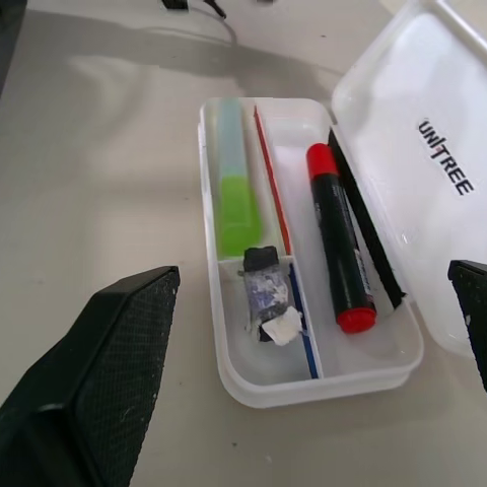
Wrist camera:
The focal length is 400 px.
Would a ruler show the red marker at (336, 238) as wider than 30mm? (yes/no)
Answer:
No.
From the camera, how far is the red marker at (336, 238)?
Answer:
Roughly 0.19m.
